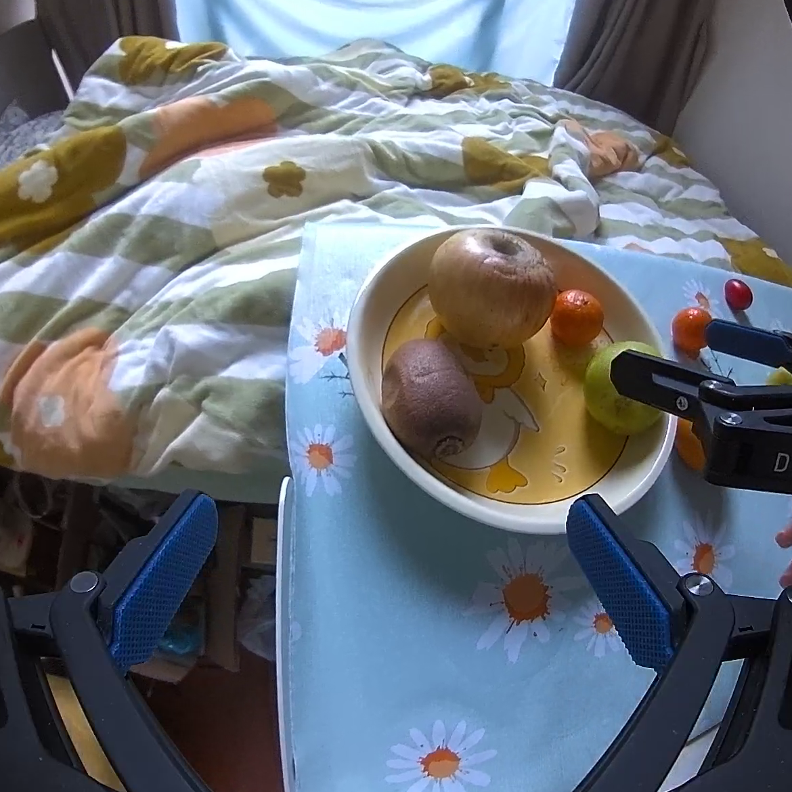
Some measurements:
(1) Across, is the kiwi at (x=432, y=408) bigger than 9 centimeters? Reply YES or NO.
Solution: NO
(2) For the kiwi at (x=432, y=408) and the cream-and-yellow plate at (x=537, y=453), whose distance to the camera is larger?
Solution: the cream-and-yellow plate
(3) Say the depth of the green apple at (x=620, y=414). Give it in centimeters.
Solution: 20.5 centimeters
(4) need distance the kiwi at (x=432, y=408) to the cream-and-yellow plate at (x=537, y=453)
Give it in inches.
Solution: 3.0 inches
